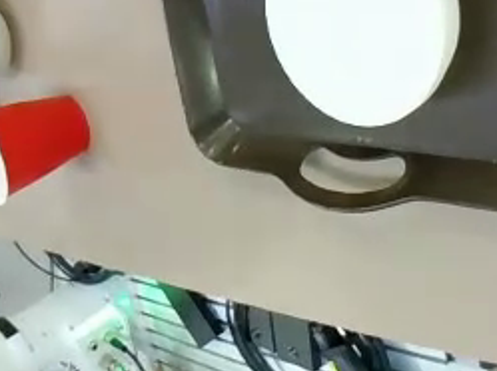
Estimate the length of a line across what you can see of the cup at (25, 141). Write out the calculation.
Actual span ~ 8.0 cm
Endpoints: (3, 106), (47, 175)
Apparent span = sqrt((47 - 3)**2 + (175 - 106)**2) = 82 px
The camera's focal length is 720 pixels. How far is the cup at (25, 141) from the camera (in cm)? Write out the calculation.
Distance from the camera = focal length * actual span / apparent span = 720 * 8.0 / 82 = 70.2 cm
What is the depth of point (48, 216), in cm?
87.6
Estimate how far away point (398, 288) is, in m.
0.49
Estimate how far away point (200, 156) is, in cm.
59.5
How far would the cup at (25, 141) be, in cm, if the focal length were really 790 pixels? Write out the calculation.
Distance from the camera = focal length * actual span / apparent span = 790 * 8.0 / 82 = 77.1 cm
